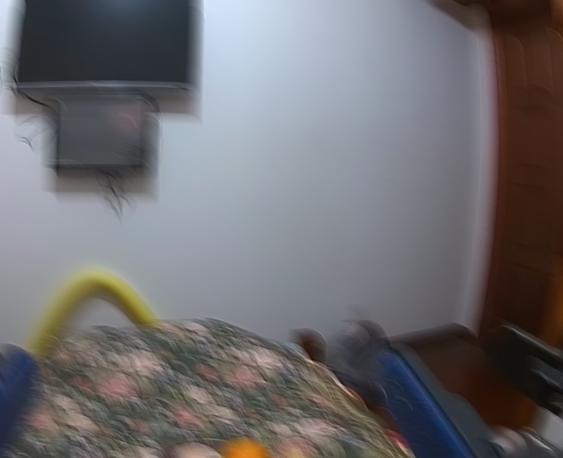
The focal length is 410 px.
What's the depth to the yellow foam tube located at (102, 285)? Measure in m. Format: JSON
{"estimate_m": 1.52}
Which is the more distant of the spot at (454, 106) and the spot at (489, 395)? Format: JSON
{"estimate": "spot at (454, 106)"}
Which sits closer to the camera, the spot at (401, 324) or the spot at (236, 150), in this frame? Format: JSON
{"estimate": "spot at (236, 150)"}
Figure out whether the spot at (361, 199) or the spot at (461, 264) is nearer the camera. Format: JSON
{"estimate": "spot at (361, 199)"}
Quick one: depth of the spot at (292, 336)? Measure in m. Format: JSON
{"estimate_m": 1.94}
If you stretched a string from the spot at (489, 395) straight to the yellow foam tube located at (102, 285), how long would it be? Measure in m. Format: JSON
{"estimate_m": 1.90}
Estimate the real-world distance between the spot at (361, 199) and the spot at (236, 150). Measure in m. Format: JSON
{"estimate_m": 0.66}
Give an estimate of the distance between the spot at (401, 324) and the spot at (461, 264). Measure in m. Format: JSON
{"estimate_m": 0.53}
